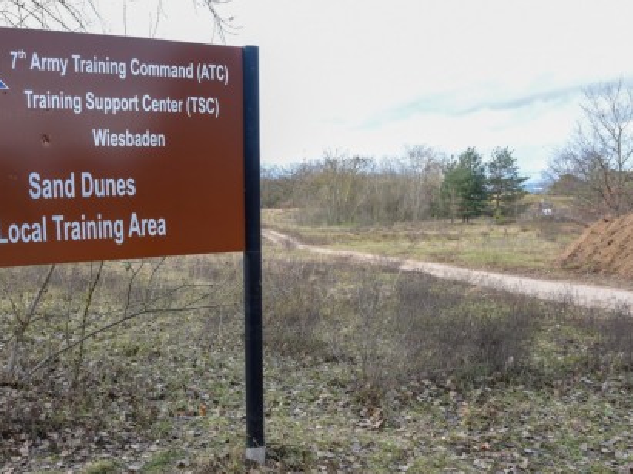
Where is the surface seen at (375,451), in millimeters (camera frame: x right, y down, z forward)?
(456, 1687, 4782)

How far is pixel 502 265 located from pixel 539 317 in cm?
962

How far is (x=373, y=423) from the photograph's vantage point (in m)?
5.57

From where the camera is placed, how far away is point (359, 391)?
6321 millimetres

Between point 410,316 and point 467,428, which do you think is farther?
point 410,316

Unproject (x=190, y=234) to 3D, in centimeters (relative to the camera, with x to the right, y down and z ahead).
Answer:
(-79, -1, 376)

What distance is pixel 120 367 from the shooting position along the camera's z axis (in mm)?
6979

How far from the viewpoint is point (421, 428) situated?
215 inches

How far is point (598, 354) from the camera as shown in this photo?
798cm

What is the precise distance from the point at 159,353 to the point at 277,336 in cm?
172

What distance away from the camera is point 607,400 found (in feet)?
21.3

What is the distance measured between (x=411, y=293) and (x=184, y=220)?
27.3ft

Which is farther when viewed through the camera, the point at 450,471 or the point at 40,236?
the point at 450,471

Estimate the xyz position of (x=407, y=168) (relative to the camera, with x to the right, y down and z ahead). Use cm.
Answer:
(817, -618, 5595)

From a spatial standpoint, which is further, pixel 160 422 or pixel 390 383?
pixel 390 383

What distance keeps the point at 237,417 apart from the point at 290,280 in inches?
288

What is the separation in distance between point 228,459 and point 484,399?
10.9 feet

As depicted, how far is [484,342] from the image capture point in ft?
25.6

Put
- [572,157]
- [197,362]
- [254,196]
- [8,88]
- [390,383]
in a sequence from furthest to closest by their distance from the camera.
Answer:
1. [572,157]
2. [197,362]
3. [390,383]
4. [254,196]
5. [8,88]

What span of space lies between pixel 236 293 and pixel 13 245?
7620 millimetres

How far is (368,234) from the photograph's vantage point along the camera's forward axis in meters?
37.9

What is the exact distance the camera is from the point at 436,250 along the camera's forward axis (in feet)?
83.2

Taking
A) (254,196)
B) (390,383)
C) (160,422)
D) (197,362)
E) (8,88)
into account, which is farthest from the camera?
(197,362)
